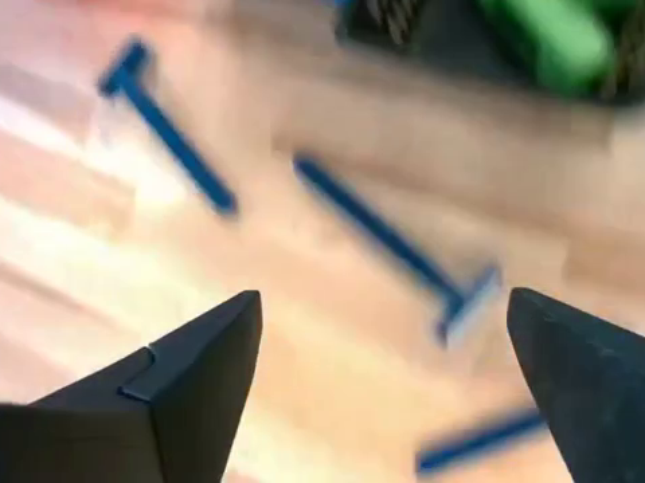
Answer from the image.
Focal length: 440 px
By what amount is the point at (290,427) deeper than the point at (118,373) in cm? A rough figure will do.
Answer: Roughly 17 cm.
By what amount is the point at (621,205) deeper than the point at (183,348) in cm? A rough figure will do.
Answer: Roughly 10 cm.
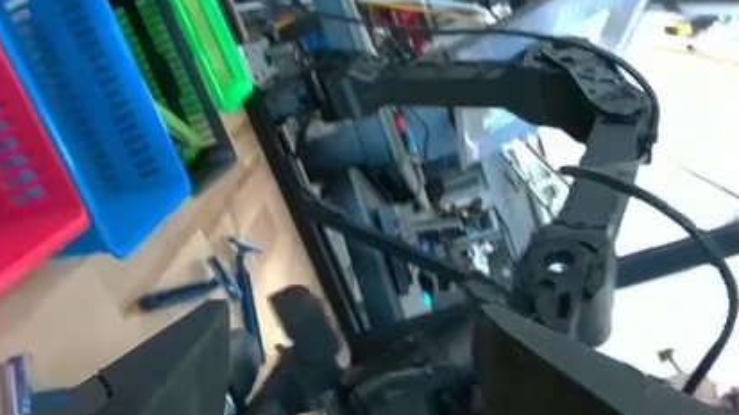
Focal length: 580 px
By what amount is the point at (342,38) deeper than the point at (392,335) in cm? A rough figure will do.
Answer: Roughly 28 cm.
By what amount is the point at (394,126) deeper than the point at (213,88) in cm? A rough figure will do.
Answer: Roughly 83 cm.
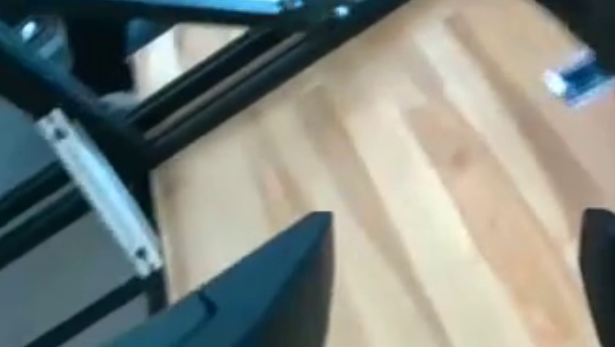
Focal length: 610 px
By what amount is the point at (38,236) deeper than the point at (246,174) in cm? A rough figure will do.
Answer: Roughly 10 cm.
